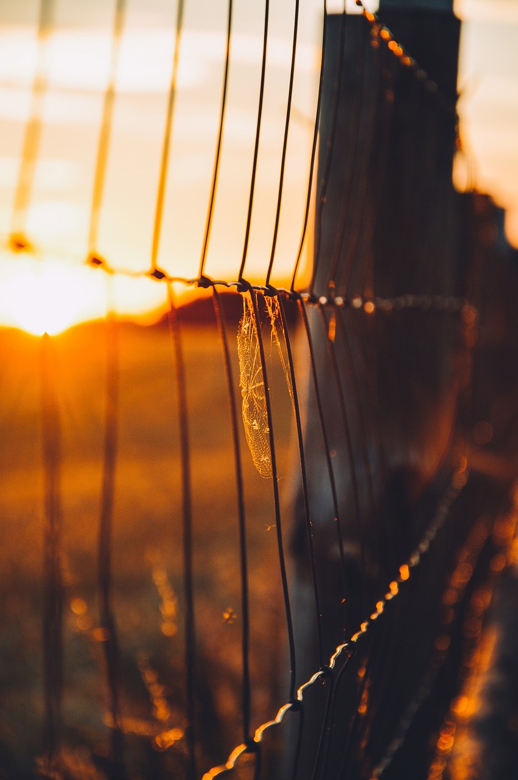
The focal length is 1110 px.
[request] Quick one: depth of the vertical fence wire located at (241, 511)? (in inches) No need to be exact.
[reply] 16
